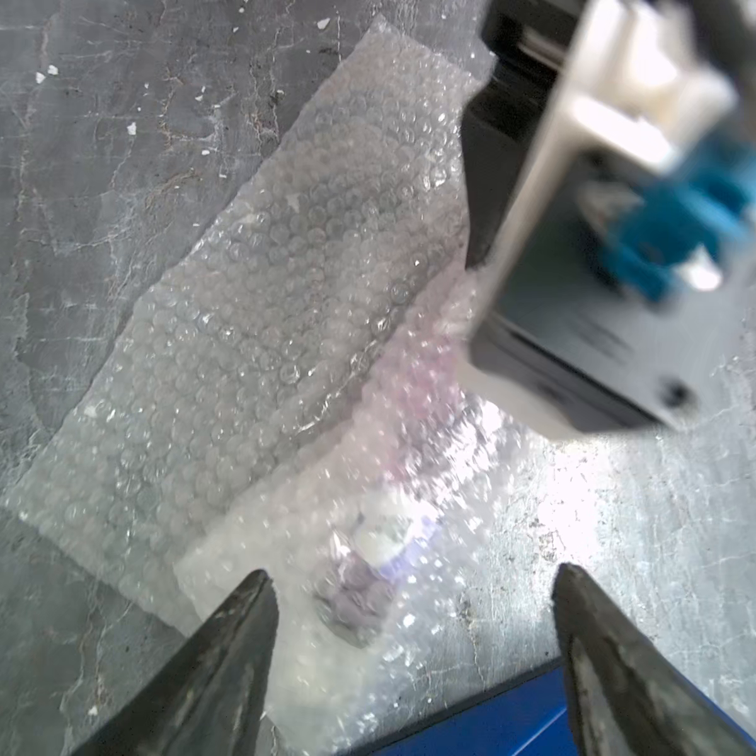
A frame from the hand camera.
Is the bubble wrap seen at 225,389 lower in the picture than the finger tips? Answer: No.
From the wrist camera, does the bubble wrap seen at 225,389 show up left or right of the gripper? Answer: The answer is left.
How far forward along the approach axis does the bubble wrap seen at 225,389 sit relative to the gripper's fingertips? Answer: Still 0.109 m.
